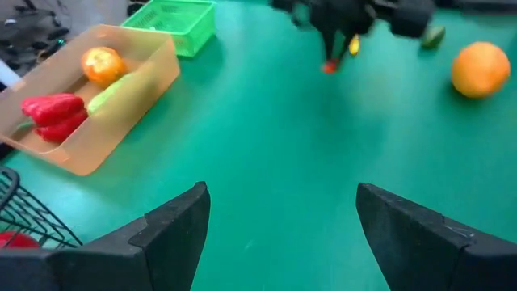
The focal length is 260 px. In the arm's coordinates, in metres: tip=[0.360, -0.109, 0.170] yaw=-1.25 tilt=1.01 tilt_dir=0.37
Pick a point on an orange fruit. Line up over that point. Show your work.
Orange fruit: pixel (481, 64)
Spot straight below the gripper: (286, 281)
Error right in the image ≈ 0.250 m
Error up in the image ≈ 0.220 m
Image right, in the arm's axes = (cos(yaw), sin(yaw)) = (cos(-1.25), sin(-1.25)) = (0.315, -0.949)
Image up, in the arm's axes = (-sin(yaw), cos(yaw)) = (0.949, 0.315)
Move = error right × image right + error up × image up = 0.250 × (0.315, -0.949) + 0.220 × (0.949, 0.315) = (0.288, -0.168) m
Goal = tip + move = (0.360, -0.109) + (0.288, -0.168) = (0.648, -0.277) m
Length of the move = √(0.288² + (-0.168)²) = 0.333 m
Lined up before the move (within 0.02 m)? 0.333 ≥ 0.02, so no
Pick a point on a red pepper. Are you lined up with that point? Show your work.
Red pepper: pixel (56, 111)
Spot straight below the gripper: (286, 281)
Error right in the image ≈ -0.309 m
Error up in the image ≈ 0.211 m
Image right, in the arm's axes = (cos(yaw), sin(yaw)) = (cos(-1.25), sin(-1.25)) = (0.315, -0.949)
Image up, in the arm's axes = (-sin(yaw), cos(yaw)) = (0.949, 0.315)
Move = error right × image right + error up × image up = -0.309 × (0.315, -0.949) + 0.211 × (0.949, 0.315) = (0.103, 0.360) m
Goal = tip + move = (0.360, -0.109) + (0.103, 0.360) = (0.463, 0.251) m
Length of the move = √(0.103² + 0.360²) = 0.374 m
Lined up (within 0.02 m)? 0.374 ≥ 0.02, so no
